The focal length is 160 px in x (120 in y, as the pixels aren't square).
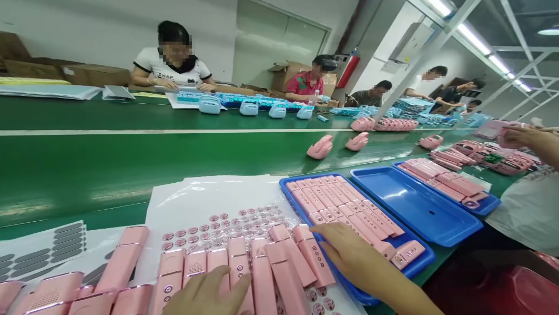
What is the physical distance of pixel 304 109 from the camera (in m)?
1.172

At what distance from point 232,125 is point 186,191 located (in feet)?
2.641

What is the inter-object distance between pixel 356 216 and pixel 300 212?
14.8 cm

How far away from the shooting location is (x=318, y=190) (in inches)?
18.09

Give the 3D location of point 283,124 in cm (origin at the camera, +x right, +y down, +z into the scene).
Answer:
(3.3, -32.7, 124.0)

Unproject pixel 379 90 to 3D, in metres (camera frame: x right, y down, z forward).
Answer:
(1.311, -1.158, 2.188)

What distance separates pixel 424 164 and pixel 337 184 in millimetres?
533

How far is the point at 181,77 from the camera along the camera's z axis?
1157mm

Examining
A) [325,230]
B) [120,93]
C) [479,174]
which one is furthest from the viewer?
[479,174]

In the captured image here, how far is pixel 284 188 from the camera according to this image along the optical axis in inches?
17.03

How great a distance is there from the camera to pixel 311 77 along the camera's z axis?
1.635 meters

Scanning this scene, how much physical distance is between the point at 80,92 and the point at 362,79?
12.356 ft

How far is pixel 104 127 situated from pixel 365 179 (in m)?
1.285

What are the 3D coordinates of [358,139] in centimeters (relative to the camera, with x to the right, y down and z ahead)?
(38.3, -11.4, 80.3)

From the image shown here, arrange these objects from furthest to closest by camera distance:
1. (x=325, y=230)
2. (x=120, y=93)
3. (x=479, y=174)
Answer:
(x=479, y=174), (x=120, y=93), (x=325, y=230)

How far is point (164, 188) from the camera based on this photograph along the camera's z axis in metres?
0.383

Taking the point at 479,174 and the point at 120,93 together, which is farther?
the point at 479,174

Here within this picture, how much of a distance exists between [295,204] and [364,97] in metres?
2.576

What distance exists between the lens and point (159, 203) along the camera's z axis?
1.139 feet

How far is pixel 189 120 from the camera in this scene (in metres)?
0.980

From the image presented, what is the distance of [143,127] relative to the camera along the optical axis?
872 millimetres
